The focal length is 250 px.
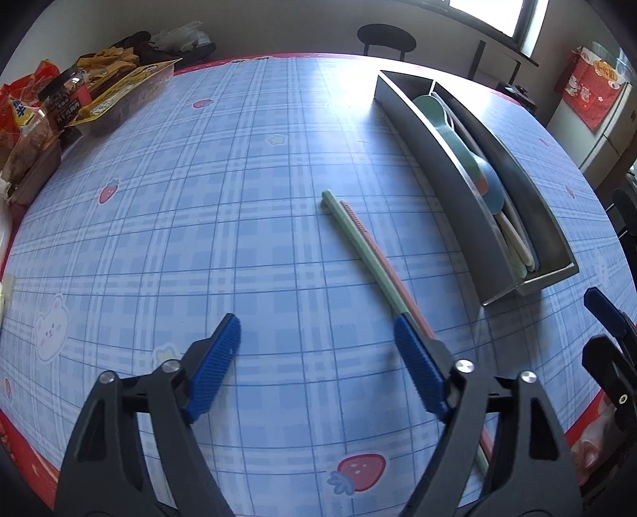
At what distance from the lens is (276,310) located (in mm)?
127

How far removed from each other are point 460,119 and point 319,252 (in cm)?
23.3

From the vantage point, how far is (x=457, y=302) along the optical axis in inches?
5.26

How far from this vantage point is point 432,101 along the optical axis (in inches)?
8.25

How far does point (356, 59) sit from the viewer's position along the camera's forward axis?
354 millimetres

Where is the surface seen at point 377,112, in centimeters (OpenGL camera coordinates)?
(6.7, 16.1, -23.7)

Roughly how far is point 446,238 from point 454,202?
2.6 centimetres

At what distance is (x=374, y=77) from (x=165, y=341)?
0.42 m

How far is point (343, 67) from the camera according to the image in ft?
1.04

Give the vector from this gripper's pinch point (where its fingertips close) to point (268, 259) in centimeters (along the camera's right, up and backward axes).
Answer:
(-2.9, 3.3, -1.1)

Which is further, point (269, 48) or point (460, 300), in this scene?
point (269, 48)

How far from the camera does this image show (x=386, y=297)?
0.437 ft

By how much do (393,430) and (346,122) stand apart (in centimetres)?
25.5

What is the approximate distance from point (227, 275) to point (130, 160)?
0.19m

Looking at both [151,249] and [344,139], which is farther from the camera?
[344,139]

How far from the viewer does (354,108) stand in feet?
0.78

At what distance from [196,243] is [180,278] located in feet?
0.09

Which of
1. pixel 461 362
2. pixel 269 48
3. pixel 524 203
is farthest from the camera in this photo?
pixel 269 48

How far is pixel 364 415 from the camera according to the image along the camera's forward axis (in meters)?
0.10

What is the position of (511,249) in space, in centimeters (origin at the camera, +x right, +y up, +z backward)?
(15.3, 0.4, -15.0)

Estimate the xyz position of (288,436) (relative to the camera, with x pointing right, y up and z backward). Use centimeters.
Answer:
(-1.5, -8.9, -9.5)

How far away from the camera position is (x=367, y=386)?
4.31 inches

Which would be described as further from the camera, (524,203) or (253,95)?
(253,95)

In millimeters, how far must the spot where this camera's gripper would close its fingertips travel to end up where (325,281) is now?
21

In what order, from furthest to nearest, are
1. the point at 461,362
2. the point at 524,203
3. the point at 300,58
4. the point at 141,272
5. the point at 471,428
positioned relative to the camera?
the point at 300,58
the point at 524,203
the point at 141,272
the point at 461,362
the point at 471,428

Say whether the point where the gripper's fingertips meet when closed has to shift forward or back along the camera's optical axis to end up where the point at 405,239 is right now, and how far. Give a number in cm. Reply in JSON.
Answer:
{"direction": "forward", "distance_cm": 2.4}

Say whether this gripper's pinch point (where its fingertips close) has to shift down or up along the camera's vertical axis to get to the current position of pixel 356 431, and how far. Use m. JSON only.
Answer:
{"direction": "down", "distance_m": 0.053}
